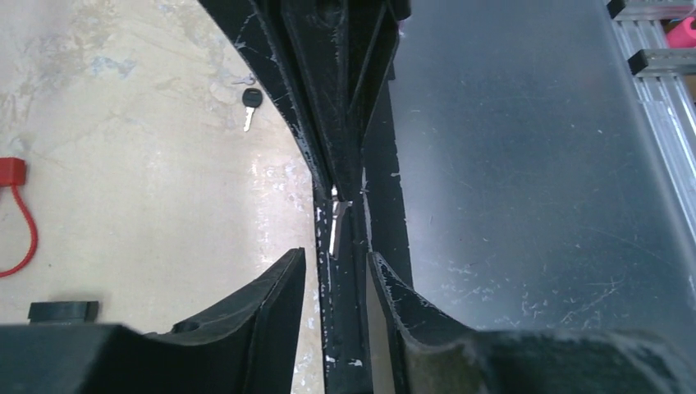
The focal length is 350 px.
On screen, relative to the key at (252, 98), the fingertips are lower.
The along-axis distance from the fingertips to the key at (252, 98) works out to 13.4 inches.
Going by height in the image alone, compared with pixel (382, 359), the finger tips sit higher.
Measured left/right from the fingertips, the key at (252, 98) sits 5.1 inches to the left.
